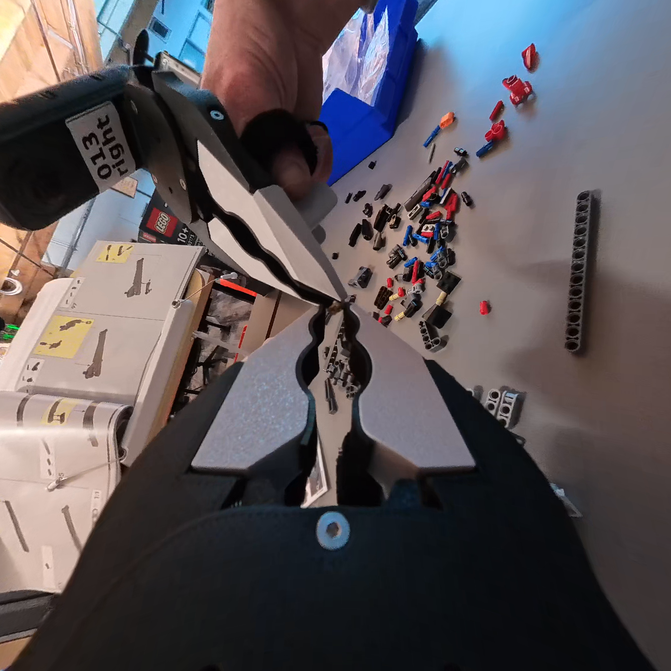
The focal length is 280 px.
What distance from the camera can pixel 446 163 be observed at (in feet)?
0.94

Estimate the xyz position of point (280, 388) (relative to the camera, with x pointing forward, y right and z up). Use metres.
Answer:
(0.084, -0.016, -0.016)

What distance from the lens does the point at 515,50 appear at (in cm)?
26.6

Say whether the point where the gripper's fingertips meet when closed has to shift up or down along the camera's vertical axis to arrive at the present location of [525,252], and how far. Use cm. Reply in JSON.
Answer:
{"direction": "up", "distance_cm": 4.4}

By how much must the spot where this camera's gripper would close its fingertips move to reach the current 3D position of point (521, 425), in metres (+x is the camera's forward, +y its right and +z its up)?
(0.019, 0.113, -0.070)

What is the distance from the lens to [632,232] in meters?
0.16

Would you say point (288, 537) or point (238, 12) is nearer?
point (288, 537)

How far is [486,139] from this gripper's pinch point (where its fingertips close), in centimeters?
23.3

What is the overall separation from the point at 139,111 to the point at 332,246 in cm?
32.4

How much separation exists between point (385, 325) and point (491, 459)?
234 mm

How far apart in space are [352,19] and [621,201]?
0.45m

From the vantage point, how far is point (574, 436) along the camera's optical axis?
15.0cm

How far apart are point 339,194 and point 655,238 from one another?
1.414ft

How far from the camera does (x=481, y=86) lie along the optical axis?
0.29 m

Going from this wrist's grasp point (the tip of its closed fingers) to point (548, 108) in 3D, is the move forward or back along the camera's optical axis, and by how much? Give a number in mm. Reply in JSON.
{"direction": "forward", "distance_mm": 69}

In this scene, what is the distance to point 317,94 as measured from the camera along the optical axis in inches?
7.83

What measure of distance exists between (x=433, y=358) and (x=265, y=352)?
17.5cm

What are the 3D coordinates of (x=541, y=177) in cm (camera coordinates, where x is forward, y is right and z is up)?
(20.8, 15.3, 11.7)

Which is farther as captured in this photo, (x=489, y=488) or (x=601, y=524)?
(x=601, y=524)

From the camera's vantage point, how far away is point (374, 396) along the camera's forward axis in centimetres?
8.1

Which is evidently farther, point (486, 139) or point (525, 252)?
point (486, 139)

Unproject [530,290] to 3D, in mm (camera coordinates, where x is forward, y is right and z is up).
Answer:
(191, 132, 30)

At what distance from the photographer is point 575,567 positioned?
0.158 feet

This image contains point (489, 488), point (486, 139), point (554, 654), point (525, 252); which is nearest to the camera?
point (554, 654)

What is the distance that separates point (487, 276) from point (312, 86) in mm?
185

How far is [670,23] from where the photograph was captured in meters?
0.17

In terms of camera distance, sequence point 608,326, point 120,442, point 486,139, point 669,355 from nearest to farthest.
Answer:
1. point 669,355
2. point 608,326
3. point 486,139
4. point 120,442
